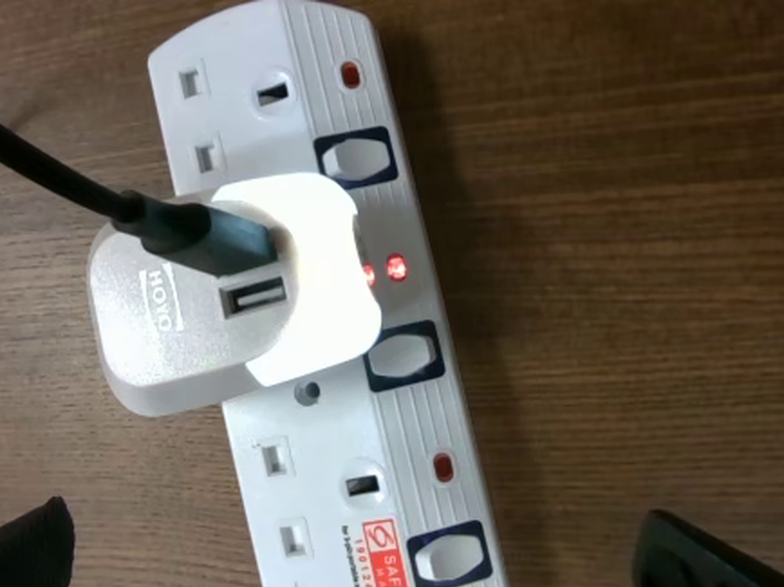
How much lateral travel brings the tool tip in line with the red lamp seen at 400,270 in inches?
0.5 in to the right

How far do I shift left or right to line up with the socket seen at 326,454 in inches?
0.3 in to the left

depth from camera for the socket seen at 326,454
[inches]
6.2 in

Distance from the jaw tips to the red lamp seen at 400,270 along the approach axis in inches?
3.0 in

Based on the hand-eye camera, up or down to aim at the red lamp seen at 400,270?
up

